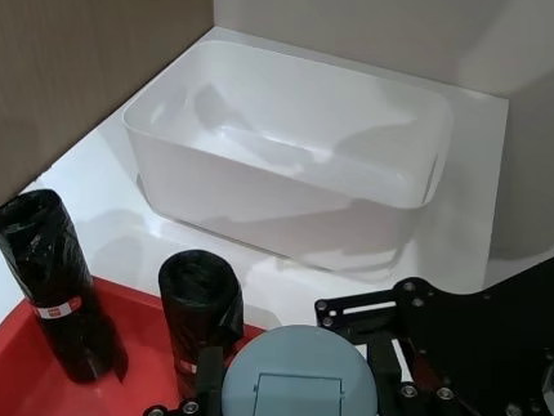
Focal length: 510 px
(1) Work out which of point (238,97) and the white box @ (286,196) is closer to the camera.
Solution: the white box @ (286,196)
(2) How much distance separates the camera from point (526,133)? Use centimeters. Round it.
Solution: 77 centimeters
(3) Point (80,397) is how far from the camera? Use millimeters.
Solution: 399 millimeters
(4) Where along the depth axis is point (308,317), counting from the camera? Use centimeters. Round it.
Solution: 46 centimeters
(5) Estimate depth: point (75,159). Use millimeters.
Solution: 601 millimeters
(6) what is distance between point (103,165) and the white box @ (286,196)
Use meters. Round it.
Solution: 0.27 meters
